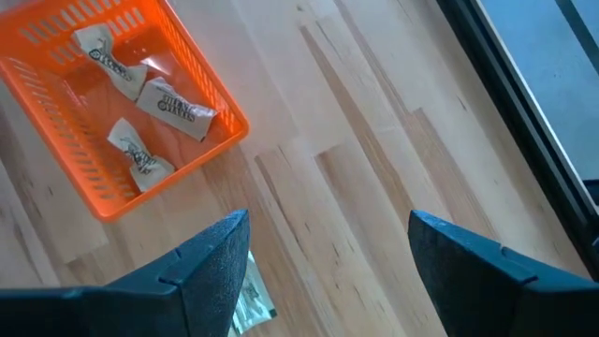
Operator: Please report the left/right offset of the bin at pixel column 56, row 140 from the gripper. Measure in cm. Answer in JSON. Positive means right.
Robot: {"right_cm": -16.9}
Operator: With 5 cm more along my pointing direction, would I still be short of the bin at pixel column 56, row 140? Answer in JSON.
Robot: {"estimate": true}
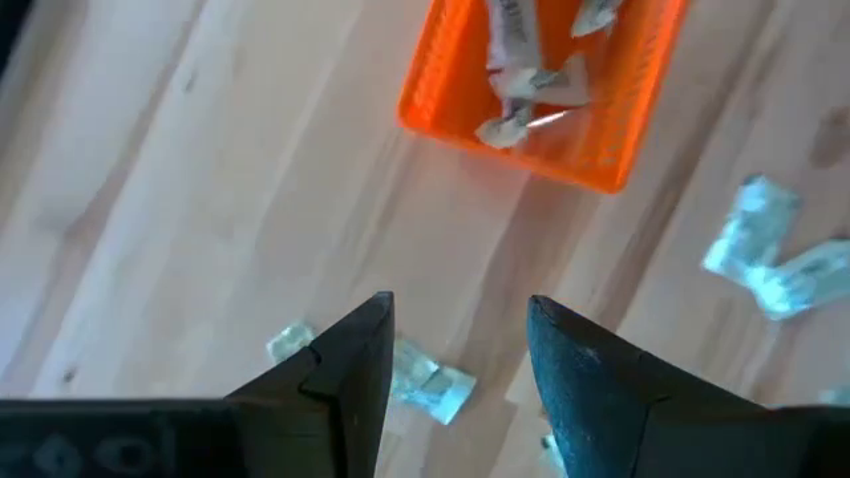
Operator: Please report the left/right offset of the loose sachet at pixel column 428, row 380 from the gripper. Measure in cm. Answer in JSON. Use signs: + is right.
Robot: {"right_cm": -1.0}
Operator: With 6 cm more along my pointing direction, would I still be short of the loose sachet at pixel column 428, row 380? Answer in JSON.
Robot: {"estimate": true}
